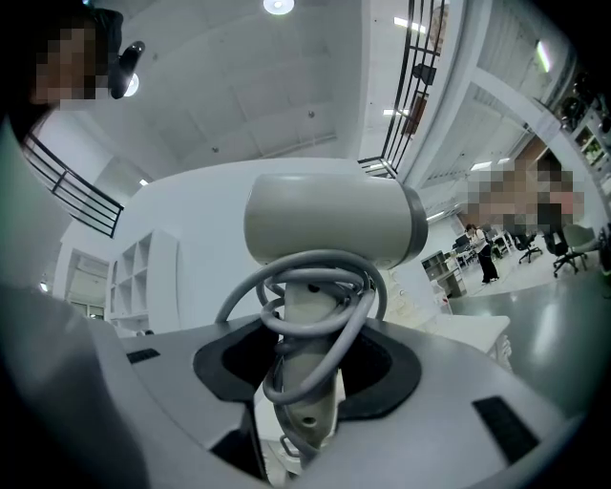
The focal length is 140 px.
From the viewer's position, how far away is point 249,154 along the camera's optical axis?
13.119ft

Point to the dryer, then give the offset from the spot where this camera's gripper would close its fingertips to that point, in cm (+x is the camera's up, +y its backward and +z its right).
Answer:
(328, 221), offset (6.6, 2.1, 2.0)

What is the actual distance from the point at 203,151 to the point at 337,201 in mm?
5270

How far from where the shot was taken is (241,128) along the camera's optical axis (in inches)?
127.05

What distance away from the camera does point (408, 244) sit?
8.8 cm

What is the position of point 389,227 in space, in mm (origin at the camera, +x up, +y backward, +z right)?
(10, -86, 52)

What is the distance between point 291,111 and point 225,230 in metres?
4.270

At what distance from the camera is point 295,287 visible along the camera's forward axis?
0.309 feet

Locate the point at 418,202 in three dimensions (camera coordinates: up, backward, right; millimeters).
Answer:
(29, -89, 81)

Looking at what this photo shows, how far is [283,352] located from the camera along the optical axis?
0.088 meters

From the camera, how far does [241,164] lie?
4.066ft

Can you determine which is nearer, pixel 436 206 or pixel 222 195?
pixel 222 195

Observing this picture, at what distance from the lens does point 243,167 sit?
1213 millimetres

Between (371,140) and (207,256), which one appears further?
(371,140)

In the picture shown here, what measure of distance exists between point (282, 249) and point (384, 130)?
588.8 centimetres

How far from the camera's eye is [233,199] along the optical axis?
3.535ft

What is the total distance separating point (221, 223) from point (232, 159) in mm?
4230

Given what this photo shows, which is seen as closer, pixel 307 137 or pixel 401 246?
pixel 401 246
